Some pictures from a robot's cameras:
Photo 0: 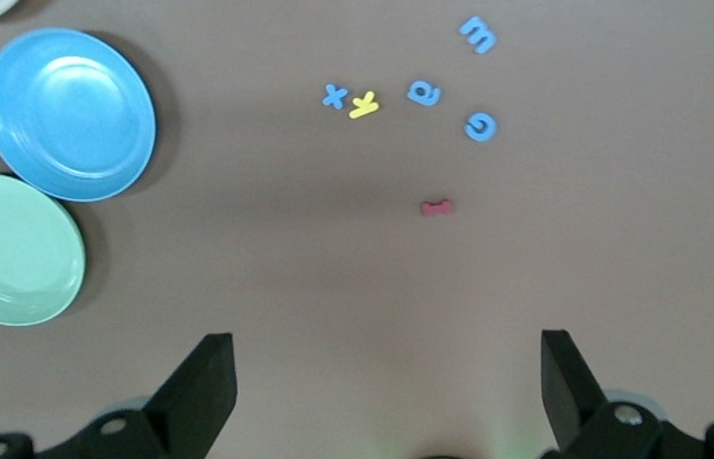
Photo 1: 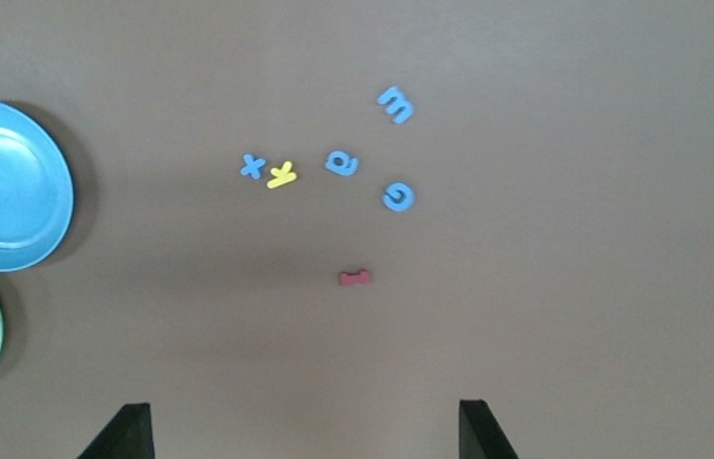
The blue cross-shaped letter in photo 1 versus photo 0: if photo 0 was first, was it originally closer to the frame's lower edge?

No.

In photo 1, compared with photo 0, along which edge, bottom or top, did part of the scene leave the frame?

Bottom.

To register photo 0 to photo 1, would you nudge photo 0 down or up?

Down.

